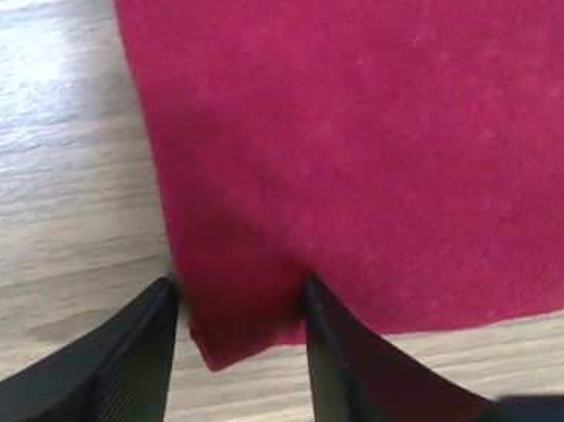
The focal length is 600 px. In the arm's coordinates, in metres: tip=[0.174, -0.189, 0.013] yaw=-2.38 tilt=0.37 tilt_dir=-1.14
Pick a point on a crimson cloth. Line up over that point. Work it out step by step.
Crimson cloth: at (438, 73)
Spot straight below the gripper: (236, 292)
Error right in the picture: about 0.041 m
Error up in the picture: about 0.056 m
Picture right, in the arm's axes = (cos(yaw), sin(yaw)) = (cos(-2.38), sin(-2.38)) = (-0.724, -0.690)
Picture up, in the arm's axes = (-sin(yaw), cos(yaw)) = (0.690, -0.724)
Move = error right * picture right + error up * picture up = 0.041 * (-0.724, -0.690) + 0.056 * (0.690, -0.724) = (0.009, -0.069) m
Goal = tip + move = (0.174, -0.189) + (0.009, -0.069) = (0.183, -0.258) m
Length of the move = sqrt(0.009^2 + (-0.069)^2) = 0.070 m
Lined up before the move (within 0.02 m)? 0.070 >= 0.02, so no
